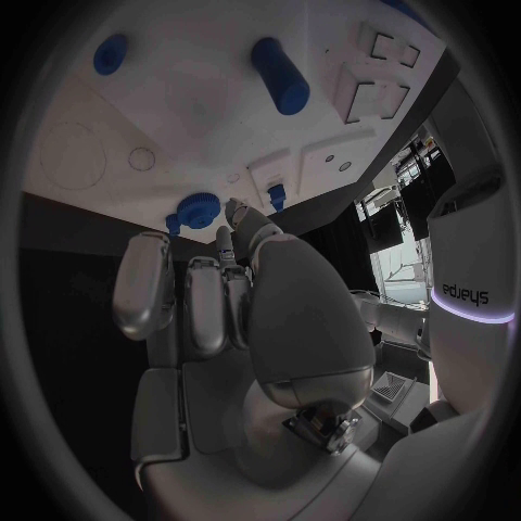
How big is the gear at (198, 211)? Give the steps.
Real size ~ 4.3 cm
Edge pixels: (193, 194), (204, 227)
Apparent size = sqrt((204 - 193)**2 + (227 - 194)**2) = 35 px
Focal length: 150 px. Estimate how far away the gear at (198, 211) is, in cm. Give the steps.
Distance = focal length * real size / apparent size = 150 * 4.3 / 35 = 18.4 cm
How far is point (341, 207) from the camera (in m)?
0.466
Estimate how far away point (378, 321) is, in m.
0.410
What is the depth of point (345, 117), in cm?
9.0
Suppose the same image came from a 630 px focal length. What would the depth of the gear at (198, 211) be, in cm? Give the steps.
Distance = focal length * real size / apparent size = 630 * 4.3 / 35 = 77.4 cm
